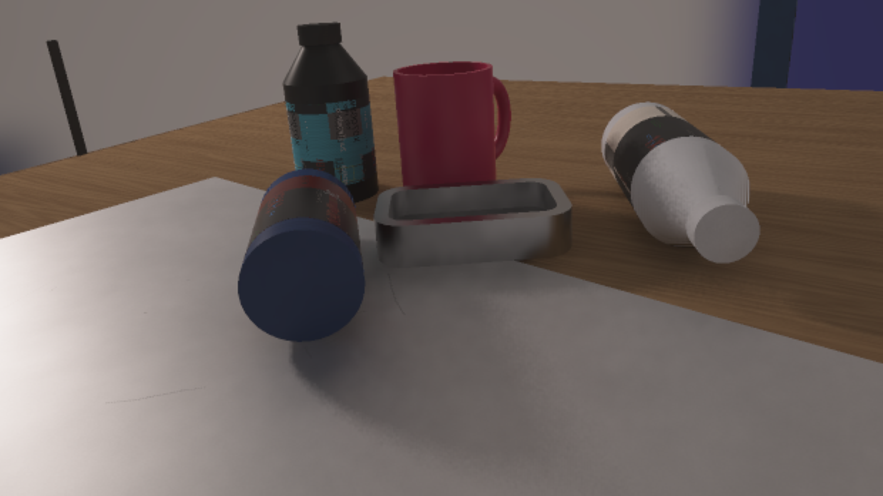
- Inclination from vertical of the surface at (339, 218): 45 deg
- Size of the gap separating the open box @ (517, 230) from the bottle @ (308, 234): 0.9 cm
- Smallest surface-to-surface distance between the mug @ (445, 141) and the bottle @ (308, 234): 5.2 cm
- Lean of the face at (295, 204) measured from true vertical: 88 deg
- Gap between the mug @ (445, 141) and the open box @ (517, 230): 0.5 cm
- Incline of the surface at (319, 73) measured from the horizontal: 55 deg
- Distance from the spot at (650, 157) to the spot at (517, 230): 8.4 cm
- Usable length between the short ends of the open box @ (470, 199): 9.6 cm
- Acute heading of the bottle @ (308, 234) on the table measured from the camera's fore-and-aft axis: 8 deg
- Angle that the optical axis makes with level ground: 24 deg
